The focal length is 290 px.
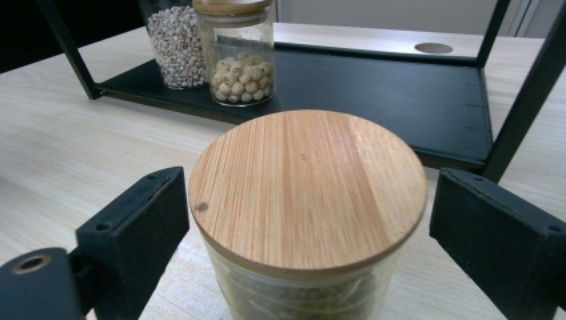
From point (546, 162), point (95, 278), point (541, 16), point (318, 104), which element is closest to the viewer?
point (95, 278)

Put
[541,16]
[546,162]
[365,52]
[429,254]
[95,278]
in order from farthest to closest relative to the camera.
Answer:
[541,16] → [365,52] → [546,162] → [429,254] → [95,278]

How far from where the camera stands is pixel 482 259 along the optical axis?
0.078m

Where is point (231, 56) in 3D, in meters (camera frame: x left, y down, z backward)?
(0.046, -0.094, -0.262)

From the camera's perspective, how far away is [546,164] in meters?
0.217

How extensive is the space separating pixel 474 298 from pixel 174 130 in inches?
10.49

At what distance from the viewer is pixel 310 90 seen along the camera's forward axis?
1.122ft

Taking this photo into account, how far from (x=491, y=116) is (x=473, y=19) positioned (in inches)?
64.23

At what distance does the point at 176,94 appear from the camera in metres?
0.332

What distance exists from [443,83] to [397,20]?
1.575 meters

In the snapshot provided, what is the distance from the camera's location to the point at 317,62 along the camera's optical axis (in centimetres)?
41.2

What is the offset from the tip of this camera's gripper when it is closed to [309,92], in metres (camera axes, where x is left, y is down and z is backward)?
(-0.022, -0.084, -0.223)

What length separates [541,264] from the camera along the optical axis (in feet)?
0.205

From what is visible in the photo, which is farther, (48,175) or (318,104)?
(318,104)

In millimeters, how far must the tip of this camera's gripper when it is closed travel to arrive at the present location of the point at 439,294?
107

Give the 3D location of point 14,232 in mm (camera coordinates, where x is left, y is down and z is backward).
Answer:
(178, 48, -191)

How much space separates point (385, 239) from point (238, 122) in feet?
0.711

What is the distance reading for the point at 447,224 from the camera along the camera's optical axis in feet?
0.297

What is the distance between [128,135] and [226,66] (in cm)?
11.7

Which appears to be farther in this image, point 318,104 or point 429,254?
point 318,104

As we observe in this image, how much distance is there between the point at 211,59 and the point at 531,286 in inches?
10.60

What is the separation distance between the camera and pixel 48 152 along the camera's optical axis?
265 millimetres

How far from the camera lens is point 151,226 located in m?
0.073

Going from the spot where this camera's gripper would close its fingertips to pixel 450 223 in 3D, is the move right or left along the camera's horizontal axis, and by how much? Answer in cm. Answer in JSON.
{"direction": "right", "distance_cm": 4.3}

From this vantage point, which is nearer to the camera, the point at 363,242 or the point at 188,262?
the point at 363,242

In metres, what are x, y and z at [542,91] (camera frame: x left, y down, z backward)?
(-0.164, -0.044, -0.183)

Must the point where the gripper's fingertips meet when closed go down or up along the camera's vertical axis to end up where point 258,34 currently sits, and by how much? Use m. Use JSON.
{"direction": "up", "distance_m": 0.118}
